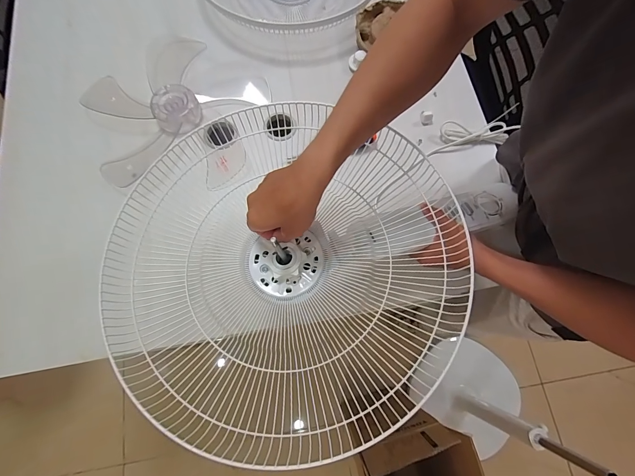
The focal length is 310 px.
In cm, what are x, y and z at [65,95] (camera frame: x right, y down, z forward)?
(-58.2, -33.0, 72.4)

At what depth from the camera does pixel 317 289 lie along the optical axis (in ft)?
1.344

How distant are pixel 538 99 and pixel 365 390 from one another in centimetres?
37.5

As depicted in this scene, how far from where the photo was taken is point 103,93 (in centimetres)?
62.9

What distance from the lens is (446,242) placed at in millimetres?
470

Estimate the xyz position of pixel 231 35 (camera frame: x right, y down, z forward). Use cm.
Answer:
(-19.6, -46.0, 71.3)

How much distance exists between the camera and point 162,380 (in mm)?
363

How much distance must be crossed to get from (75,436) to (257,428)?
1194 millimetres

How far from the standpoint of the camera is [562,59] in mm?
285

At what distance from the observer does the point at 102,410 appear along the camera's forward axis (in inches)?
45.00

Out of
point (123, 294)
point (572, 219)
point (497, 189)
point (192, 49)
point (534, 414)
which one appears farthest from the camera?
point (534, 414)

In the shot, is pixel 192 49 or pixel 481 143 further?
pixel 192 49

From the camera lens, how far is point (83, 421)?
1.118 m

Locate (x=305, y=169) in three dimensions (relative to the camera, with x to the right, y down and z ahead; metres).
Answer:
(-0.013, -0.072, 0.332)

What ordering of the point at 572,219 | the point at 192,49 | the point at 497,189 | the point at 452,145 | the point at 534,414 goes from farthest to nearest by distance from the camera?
the point at 534,414 > the point at 192,49 > the point at 452,145 > the point at 497,189 > the point at 572,219

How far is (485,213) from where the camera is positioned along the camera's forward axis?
53.1 centimetres

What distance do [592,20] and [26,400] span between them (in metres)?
1.672

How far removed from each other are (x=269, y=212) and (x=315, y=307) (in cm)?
14.1

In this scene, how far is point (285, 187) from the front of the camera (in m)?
0.345

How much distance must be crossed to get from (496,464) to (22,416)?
1891 millimetres

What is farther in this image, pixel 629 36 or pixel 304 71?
pixel 304 71

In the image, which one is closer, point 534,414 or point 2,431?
point 2,431

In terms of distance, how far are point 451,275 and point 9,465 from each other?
1.515 metres
